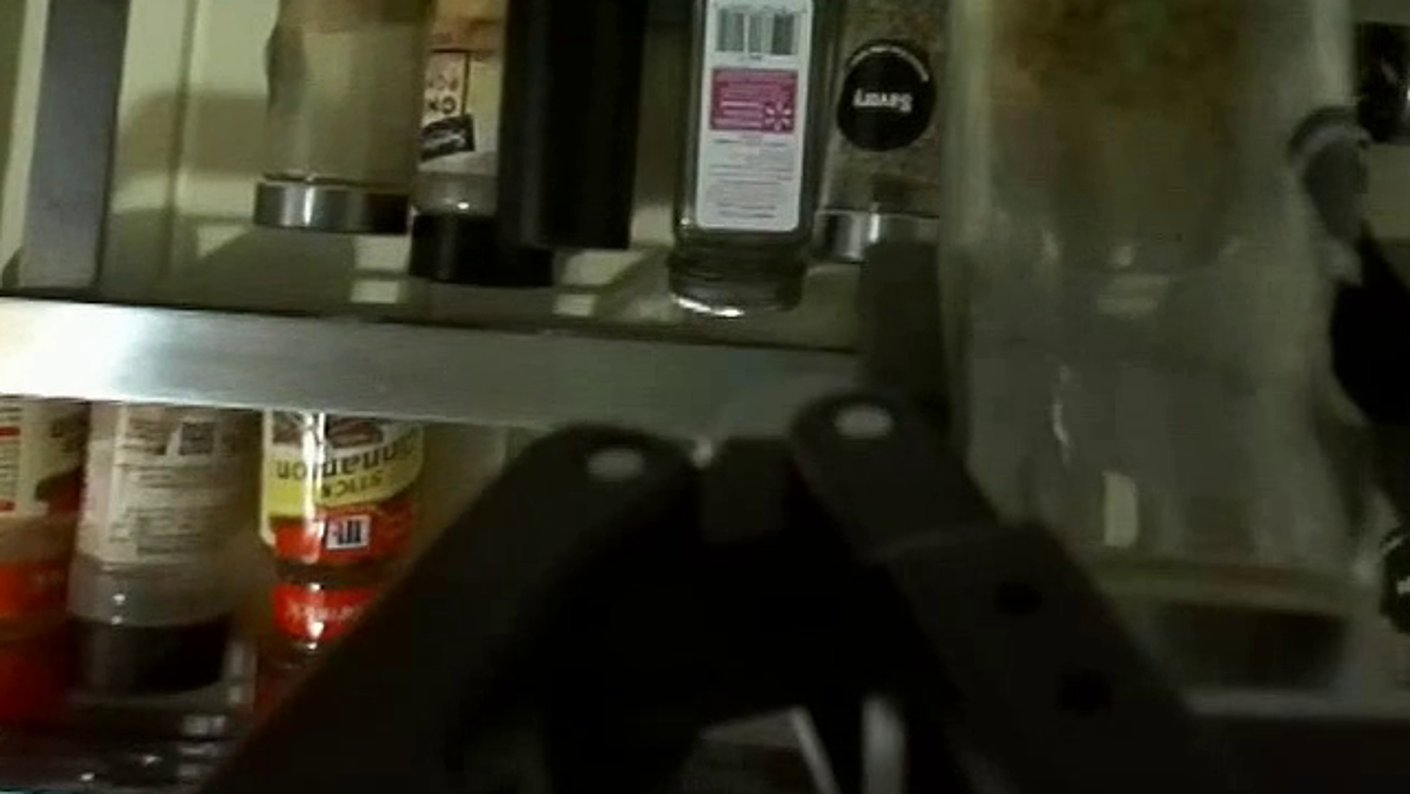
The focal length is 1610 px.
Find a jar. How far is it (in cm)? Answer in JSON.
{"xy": [1151, 210], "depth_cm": 15.0}
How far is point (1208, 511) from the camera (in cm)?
13.8
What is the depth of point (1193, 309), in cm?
14.6
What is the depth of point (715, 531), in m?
0.119
